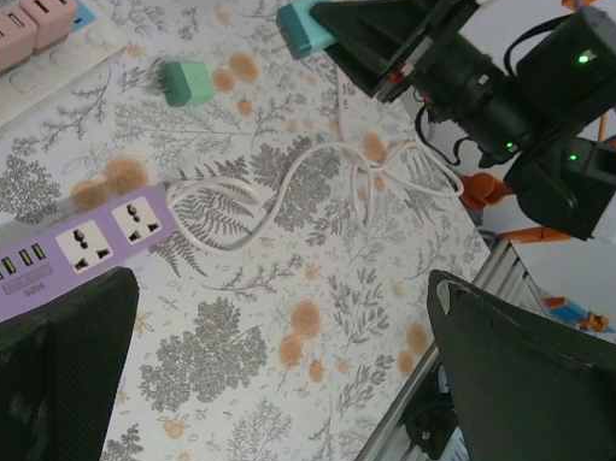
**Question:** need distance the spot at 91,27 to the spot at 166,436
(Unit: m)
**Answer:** 0.368 m.

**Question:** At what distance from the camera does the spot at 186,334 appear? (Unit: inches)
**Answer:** 16.8 in.

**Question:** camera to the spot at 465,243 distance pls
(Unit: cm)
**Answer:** 75.1 cm.

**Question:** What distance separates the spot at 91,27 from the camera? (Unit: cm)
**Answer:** 41.2 cm.

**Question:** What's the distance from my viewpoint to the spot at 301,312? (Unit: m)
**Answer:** 0.515 m.

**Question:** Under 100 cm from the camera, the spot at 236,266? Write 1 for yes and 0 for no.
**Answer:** 1

